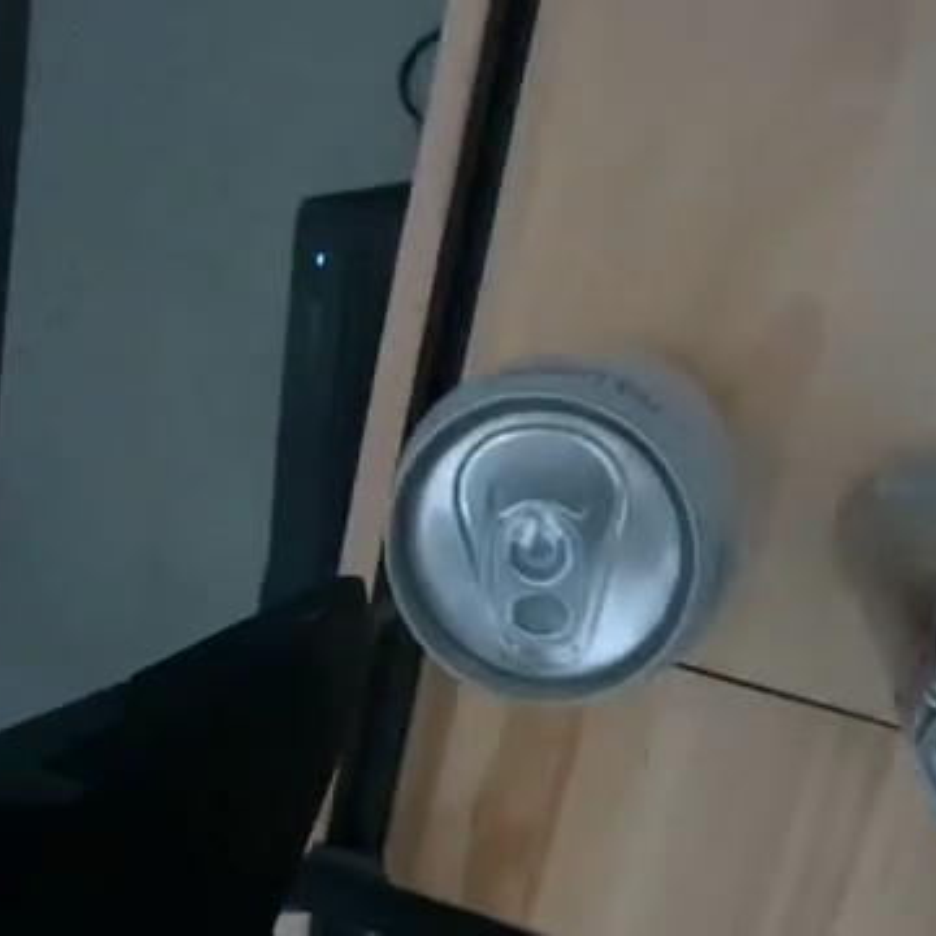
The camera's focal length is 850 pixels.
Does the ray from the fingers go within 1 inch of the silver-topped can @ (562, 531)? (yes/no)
Yes.
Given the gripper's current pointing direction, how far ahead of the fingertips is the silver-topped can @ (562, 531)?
About 36 millimeters.
